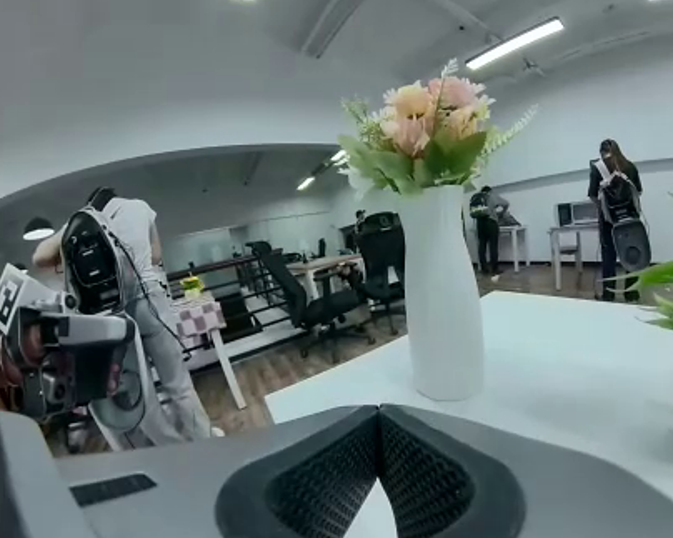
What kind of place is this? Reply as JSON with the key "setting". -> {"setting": "indoor office or workspace"}
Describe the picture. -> A gripper faces a white vase of pink and peach flowers on a white table, in a room where people wearing backpack-like gear stand near other tables and there are black office chairs.
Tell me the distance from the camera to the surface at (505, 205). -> 3.50 meters
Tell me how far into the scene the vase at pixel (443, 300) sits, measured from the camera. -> 0.25 meters
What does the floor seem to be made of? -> Wood or wood-look planks
